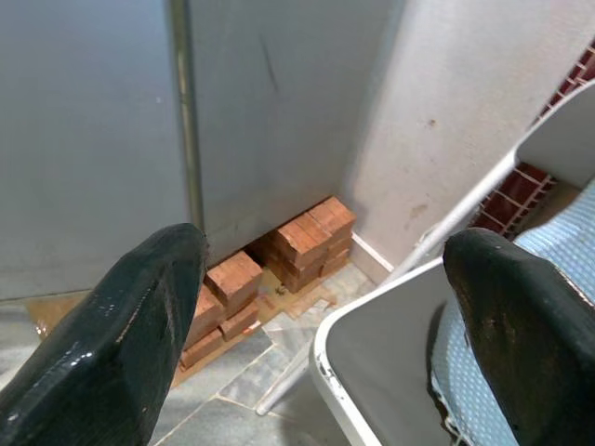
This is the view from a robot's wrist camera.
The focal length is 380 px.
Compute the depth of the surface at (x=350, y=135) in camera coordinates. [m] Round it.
It's roughly 0.82 m from the lens.
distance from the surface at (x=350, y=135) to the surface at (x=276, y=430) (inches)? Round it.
roughly 25 in
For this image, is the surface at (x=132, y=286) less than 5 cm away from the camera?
no
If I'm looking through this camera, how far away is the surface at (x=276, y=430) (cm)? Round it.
75 cm or so.
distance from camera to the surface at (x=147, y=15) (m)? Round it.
Somewhere near 0.38 m.
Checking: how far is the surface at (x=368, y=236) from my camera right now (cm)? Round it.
It's 96 cm away.
